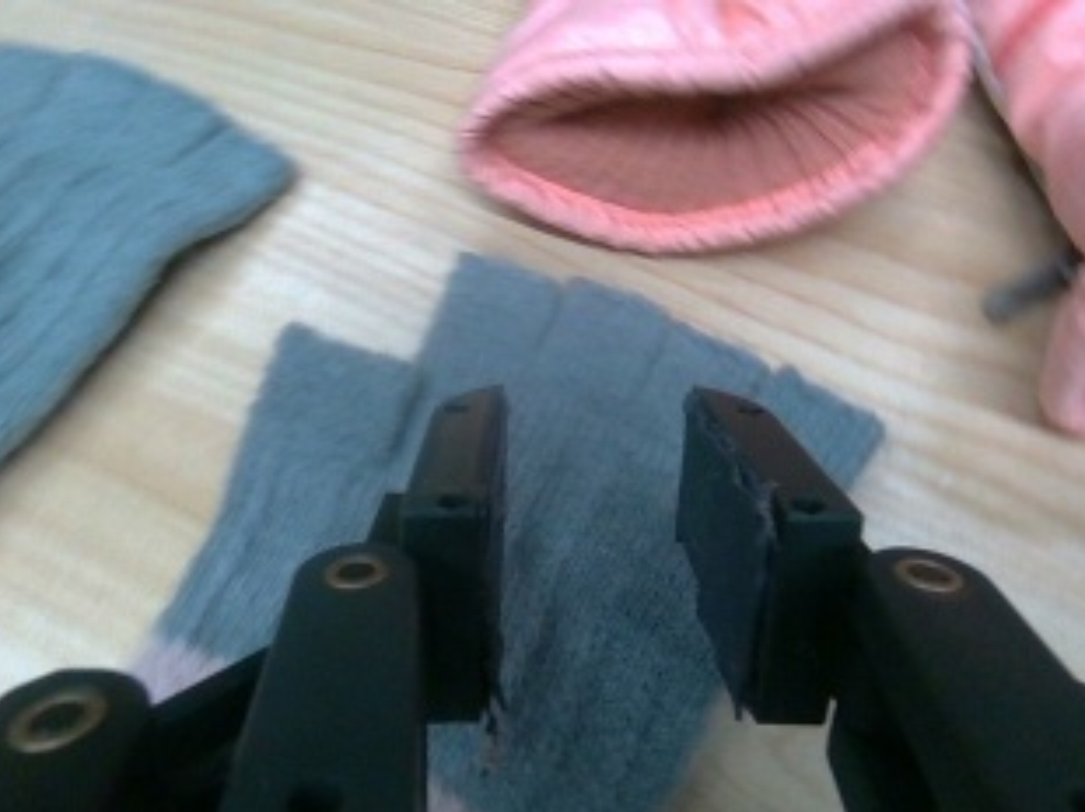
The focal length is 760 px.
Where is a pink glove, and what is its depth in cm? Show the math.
Position in the image: (687, 124)
Edge pixels: (463, 126), (939, 126)
Size in the image = 939 - 463 = 476 px
Physical size ≈ 9.6 cm
Distance from the camera = focal length × physical size / size in the image = 760 × 9.6 / 476 = 15.3 cm
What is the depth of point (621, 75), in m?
0.142
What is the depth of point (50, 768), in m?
0.050
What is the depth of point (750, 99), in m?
0.156
